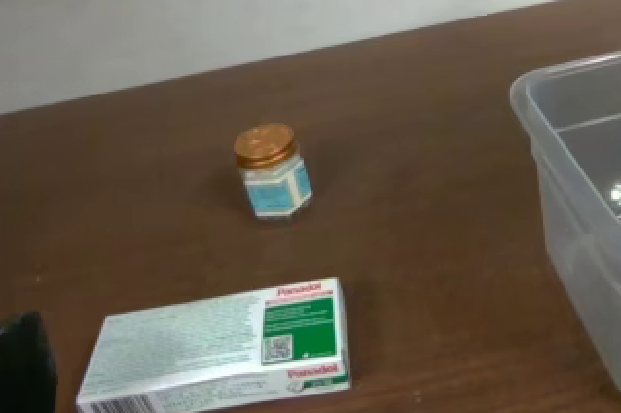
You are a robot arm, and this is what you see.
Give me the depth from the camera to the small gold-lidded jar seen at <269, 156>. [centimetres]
38.7cm
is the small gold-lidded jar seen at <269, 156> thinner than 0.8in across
no
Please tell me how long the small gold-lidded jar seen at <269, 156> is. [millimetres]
61mm
